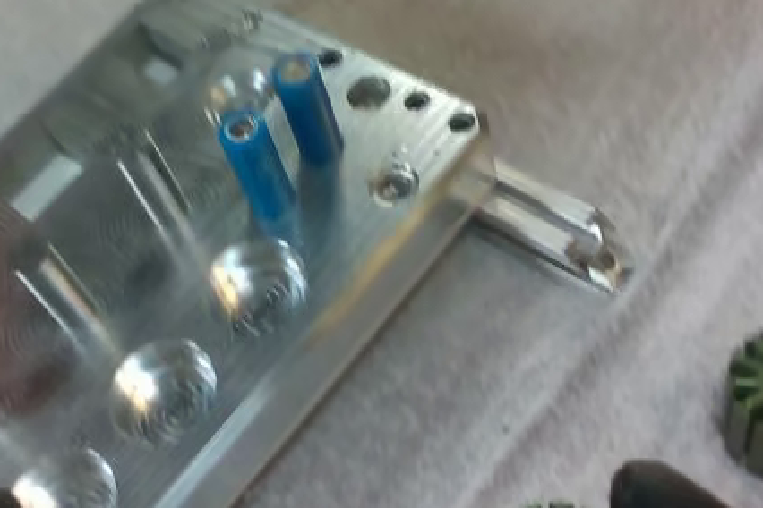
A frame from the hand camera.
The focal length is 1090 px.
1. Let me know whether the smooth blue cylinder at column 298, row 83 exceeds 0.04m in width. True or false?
false
